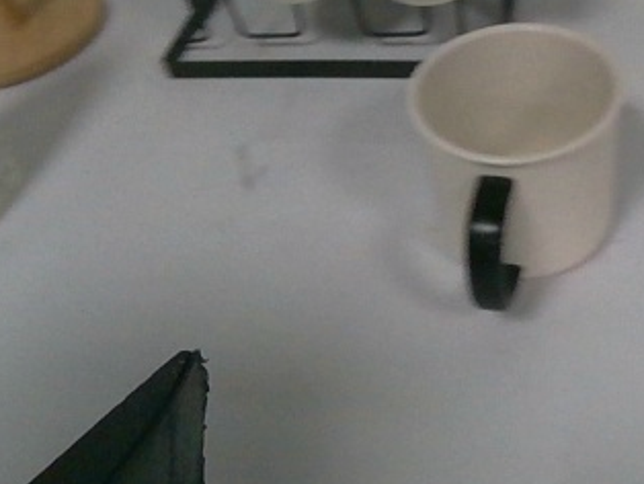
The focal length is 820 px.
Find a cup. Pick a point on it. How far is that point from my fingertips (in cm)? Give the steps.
Where the fingertips would meet: at (503, 355), depth ≈ 10.0 cm
Cup: at (513, 105), depth ≈ 41.9 cm
Ahead = object depth − fingertip depth = 41.9 − 10.0 = 31.9 cm
Right of the fingertips ≈ 3.0 cm
Down from the fingertips ≈ -5.6 cm
Distance = √(ahead² + right² + down²) = √(31.9² + 3.0² + (-5.6)²) = 32.5 cm
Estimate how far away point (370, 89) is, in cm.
50.6
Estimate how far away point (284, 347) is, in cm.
37.6
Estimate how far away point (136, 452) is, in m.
0.08
